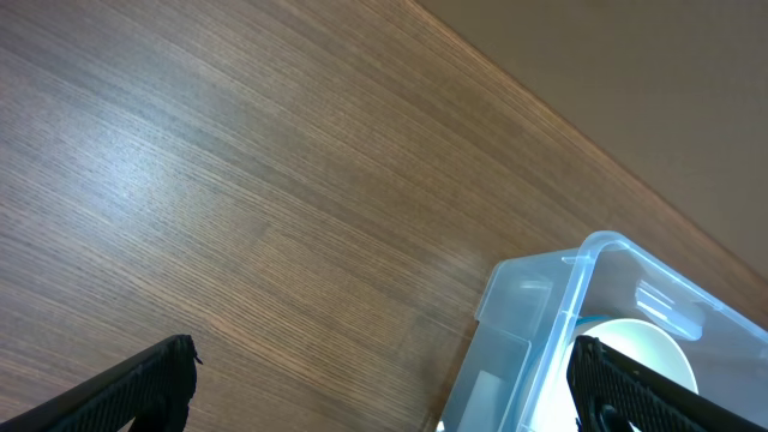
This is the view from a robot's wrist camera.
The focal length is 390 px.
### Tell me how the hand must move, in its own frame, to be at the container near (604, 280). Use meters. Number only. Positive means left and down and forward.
-0.190, 0.125, 0.207

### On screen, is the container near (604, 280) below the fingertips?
No.

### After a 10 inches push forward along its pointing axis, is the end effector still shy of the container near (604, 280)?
No.

